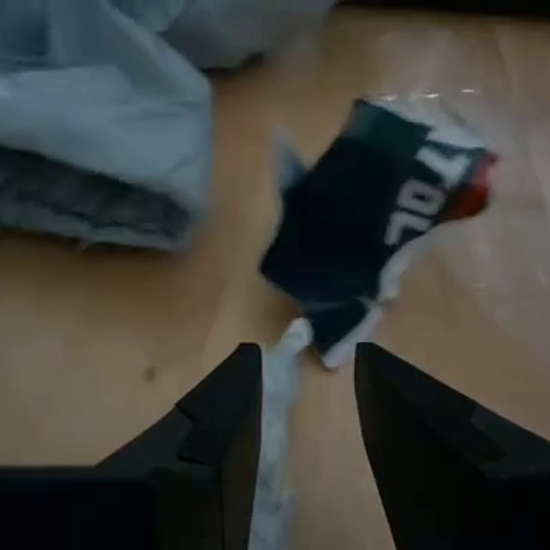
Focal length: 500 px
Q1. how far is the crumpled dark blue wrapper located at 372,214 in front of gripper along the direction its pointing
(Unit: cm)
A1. 7.4 cm.

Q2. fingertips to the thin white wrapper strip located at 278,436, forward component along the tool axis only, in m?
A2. About 0.019 m, forward only.

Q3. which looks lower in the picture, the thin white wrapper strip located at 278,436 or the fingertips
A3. The thin white wrapper strip located at 278,436 is lower in the picture.

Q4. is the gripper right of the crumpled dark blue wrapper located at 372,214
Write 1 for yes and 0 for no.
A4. 0

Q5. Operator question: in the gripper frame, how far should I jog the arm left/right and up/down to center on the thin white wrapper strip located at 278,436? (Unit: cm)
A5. You'd move 0.7 cm to the left and 3.3 cm down.

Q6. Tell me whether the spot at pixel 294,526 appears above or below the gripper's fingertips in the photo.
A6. In the photo, the spot at pixel 294,526 is below the gripper's fingertips.

